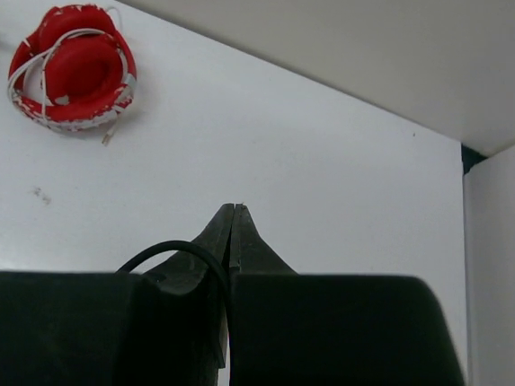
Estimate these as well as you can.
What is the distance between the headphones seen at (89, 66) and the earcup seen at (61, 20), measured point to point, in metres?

0.062

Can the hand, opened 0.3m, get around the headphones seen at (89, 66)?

yes

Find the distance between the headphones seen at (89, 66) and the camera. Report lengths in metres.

0.395

